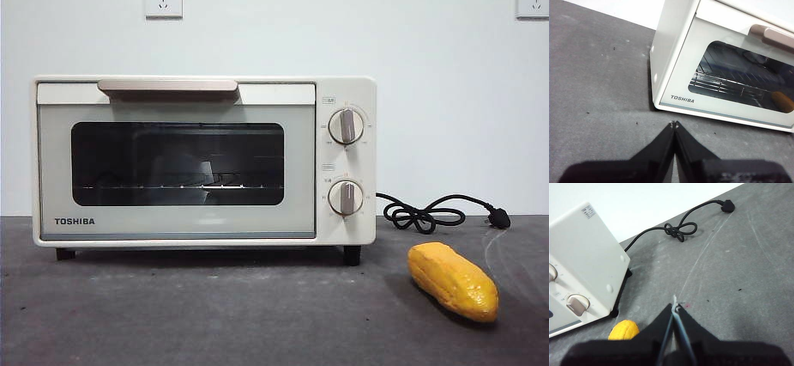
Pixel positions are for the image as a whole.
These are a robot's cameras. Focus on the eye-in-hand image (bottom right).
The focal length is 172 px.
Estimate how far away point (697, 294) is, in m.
0.308
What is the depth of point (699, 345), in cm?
6.2
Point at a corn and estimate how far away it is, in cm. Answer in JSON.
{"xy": [624, 330], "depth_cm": 26.1}
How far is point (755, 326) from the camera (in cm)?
21.8
